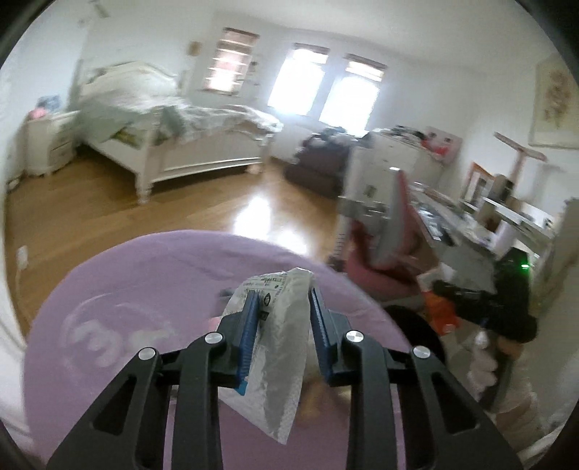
* **depth at the spot at column 205, row 246:** 0.37 m
* **the spot at column 335, row 342 z distance from camera:** 0.08 m
* **3D dist the spot at column 232, row 75 to the spot at column 335, row 342:** 4.63 m
* **depth to the spot at column 198, row 245:** 0.37 m
* **which farther the spot at column 232, row 75 or the spot at column 159, row 166:** the spot at column 232, row 75
* **the spot at column 159, row 166 to the spot at column 198, row 245 dist:** 1.39 m
